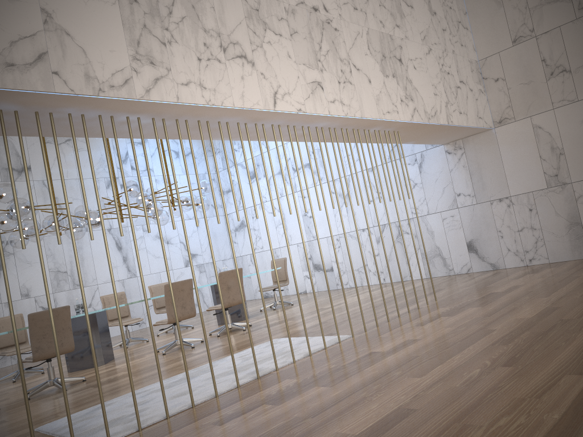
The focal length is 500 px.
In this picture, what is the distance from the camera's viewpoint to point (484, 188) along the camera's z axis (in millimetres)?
9216

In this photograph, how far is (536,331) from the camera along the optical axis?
4265mm

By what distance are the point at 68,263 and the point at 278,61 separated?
8.12 metres

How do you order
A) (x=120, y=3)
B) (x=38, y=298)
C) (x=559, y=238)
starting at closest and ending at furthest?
(x=120, y=3), (x=559, y=238), (x=38, y=298)

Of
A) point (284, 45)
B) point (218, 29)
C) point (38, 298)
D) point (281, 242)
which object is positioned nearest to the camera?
point (218, 29)

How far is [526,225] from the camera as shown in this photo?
8.78 m

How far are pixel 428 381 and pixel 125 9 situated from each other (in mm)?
3669

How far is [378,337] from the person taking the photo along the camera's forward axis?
538 cm

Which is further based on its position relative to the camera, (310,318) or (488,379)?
(310,318)

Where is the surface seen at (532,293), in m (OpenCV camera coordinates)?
(2.91, 0.90, 6.09)

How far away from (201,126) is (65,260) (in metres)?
7.57

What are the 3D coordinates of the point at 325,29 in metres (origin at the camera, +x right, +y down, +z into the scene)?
(0.41, -2.23, 5.95)

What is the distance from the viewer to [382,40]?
6836mm

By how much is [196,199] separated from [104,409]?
18.5 feet

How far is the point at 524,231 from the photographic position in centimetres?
881

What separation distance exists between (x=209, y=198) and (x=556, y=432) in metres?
12.6

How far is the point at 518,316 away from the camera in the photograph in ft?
16.4

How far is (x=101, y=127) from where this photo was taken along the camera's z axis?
13.2 feet

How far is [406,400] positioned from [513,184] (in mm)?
6695

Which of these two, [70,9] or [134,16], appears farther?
[134,16]

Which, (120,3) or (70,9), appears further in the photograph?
(120,3)

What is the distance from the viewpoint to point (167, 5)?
4.37 metres

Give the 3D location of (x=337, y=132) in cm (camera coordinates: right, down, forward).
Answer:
(61, -114, 668)
